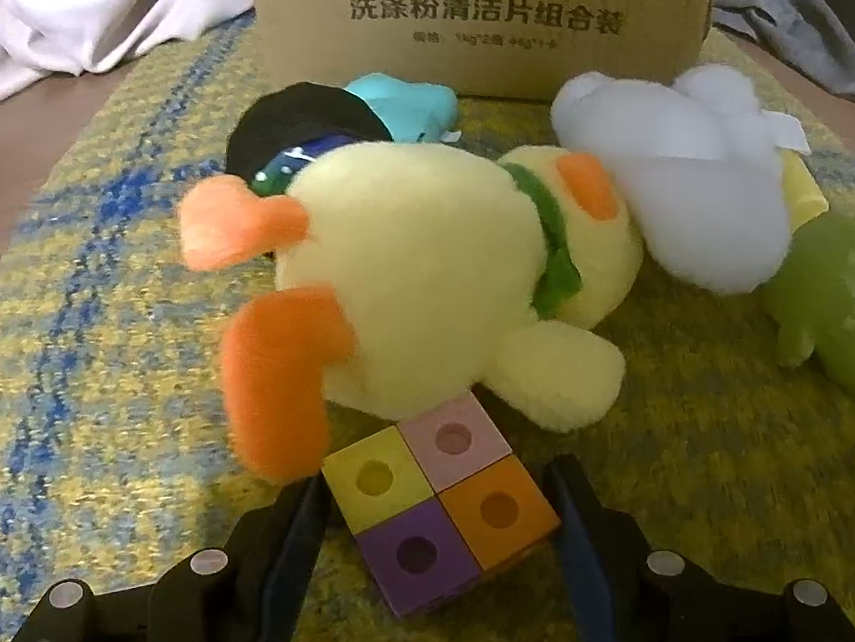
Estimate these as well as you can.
Compared with the spot now at the image centre, does the white plush toy slip out of the picture earlier or later when the camera turns right?

later

Would a person facing the camera need to reach to their left to get the white plush toy?

yes

